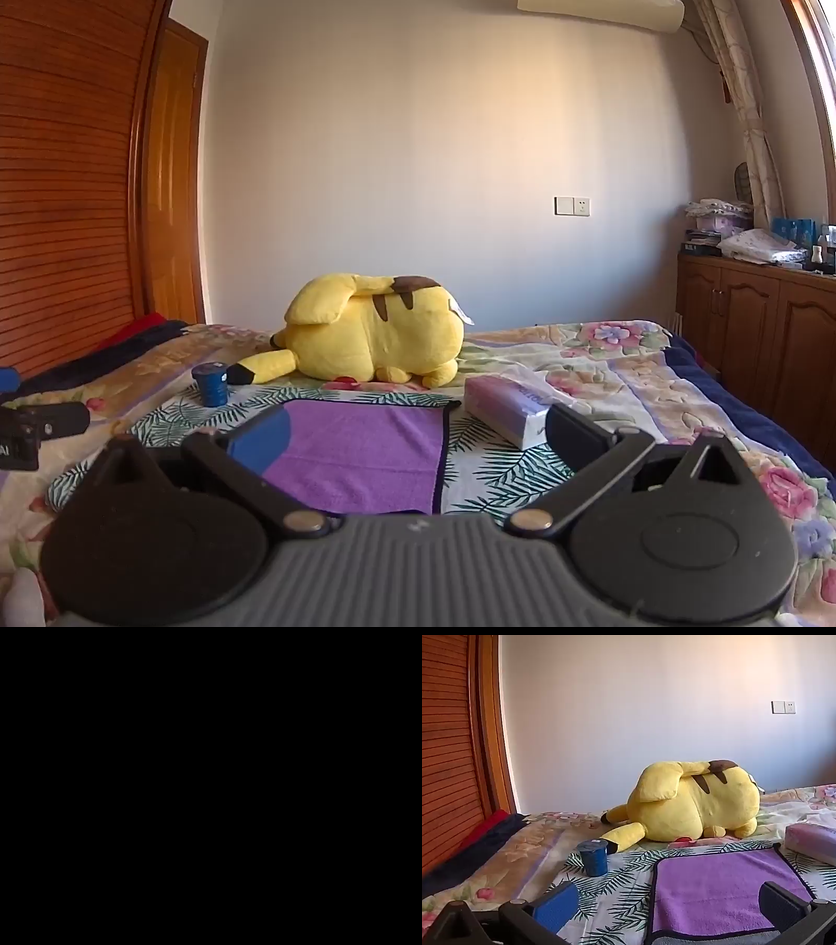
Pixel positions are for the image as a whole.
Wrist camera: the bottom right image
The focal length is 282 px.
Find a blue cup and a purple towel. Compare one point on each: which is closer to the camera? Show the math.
Blue cup: at (592, 857), depth ~ 56.2 cm
Purple towel: at (724, 890), depth ~ 48.4 cm
Depths: 48.4 < 56.2
Closer to the camera: purple towel
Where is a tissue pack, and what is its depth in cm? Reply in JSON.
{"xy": [818, 842], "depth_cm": 54.3}
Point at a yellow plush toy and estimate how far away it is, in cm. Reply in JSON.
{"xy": [694, 803], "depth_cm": 77.2}
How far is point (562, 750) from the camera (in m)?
1.740
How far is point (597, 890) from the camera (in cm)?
52.7
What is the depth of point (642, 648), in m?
1.538
